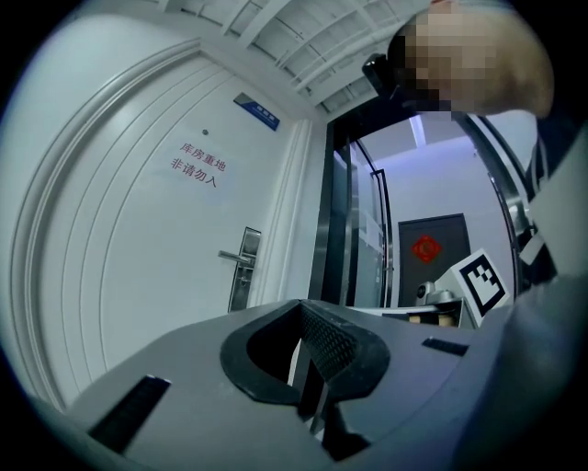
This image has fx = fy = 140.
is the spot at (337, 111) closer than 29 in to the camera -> No
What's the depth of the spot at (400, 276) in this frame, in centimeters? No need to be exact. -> Close to 289 cm.
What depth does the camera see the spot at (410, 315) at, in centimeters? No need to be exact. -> I'd estimate 10 cm.
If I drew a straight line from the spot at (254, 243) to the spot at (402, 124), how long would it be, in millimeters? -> About 4731 mm.
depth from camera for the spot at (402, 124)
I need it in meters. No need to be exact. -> 2.57 m.
